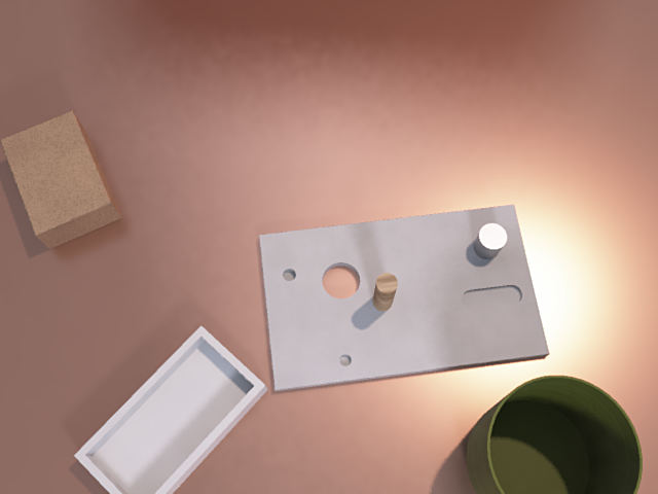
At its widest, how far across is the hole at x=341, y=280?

1 in

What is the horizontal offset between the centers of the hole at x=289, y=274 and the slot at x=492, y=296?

6 in

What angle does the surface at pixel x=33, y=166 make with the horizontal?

0°

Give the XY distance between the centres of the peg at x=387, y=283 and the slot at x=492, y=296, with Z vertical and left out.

3 in

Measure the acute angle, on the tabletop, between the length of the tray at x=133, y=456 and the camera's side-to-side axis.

48°

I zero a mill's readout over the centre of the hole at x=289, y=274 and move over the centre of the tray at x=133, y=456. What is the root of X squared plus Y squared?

5 in

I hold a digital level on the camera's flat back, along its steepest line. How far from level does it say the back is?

20°

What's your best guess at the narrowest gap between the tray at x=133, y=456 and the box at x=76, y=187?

5 in

